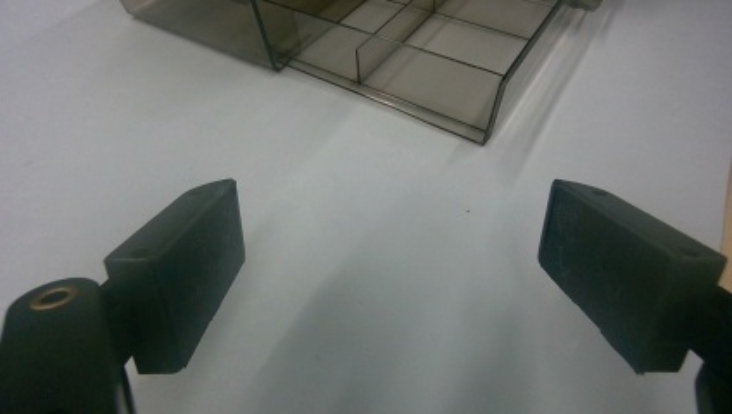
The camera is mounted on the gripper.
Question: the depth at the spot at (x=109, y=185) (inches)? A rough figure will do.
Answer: roughly 6 in

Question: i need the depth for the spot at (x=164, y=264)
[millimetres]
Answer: roughly 61 mm

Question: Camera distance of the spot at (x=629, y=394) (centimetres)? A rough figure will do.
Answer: roughly 10 cm

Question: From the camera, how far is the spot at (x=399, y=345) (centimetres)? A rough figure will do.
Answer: roughly 11 cm

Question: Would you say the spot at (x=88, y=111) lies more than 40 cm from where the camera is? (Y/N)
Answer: N

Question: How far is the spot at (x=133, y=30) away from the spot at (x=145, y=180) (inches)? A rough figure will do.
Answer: roughly 5 in

